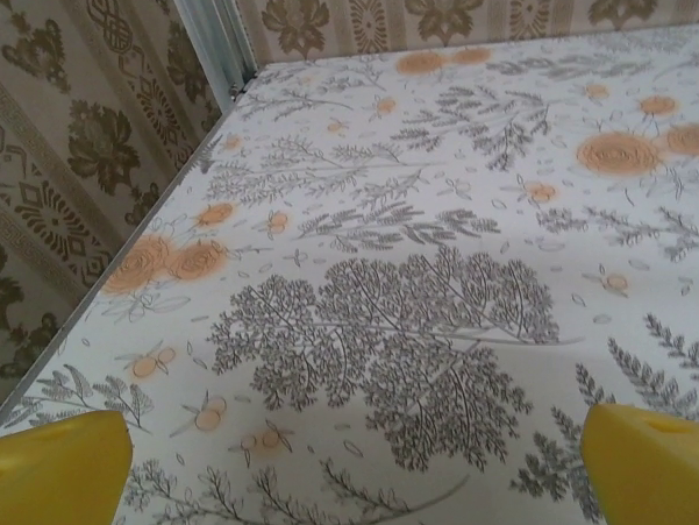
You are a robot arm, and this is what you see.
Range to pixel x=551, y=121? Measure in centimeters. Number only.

28.2

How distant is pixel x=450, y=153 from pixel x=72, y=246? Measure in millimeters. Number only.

271

